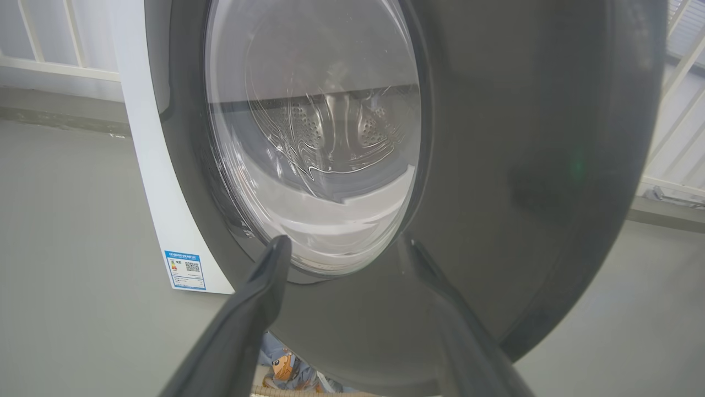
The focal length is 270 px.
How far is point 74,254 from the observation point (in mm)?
606

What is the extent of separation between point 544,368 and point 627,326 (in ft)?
1.278

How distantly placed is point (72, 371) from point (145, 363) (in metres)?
0.112

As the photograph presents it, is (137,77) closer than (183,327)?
Yes

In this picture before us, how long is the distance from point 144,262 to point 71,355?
22.2 centimetres

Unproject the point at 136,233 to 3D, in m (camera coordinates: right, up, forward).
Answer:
(-0.567, -0.108, 0.698)

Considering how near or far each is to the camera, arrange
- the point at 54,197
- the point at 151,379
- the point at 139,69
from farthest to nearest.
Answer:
the point at 54,197
the point at 151,379
the point at 139,69

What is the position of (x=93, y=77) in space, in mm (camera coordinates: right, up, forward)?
(-1090, 486, 1087)

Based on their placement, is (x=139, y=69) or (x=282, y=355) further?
(x=282, y=355)

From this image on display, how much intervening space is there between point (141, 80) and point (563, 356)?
0.990 metres

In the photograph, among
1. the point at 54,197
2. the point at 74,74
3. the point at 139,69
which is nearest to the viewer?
the point at 139,69

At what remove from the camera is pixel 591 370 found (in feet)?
1.982

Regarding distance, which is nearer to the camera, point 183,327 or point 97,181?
point 183,327

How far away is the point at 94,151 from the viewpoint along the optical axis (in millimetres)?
991

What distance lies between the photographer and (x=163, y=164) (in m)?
0.412

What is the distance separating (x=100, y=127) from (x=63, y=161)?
0.974 ft

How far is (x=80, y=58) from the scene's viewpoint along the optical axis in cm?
103.2

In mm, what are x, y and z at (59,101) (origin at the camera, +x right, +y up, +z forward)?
(-1285, 402, 1117)

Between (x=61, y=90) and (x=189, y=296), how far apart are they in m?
1.299

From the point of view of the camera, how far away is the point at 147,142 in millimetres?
393

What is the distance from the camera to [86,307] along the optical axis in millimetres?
514

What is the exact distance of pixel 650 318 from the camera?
77.6 centimetres

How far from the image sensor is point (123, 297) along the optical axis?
0.550 meters
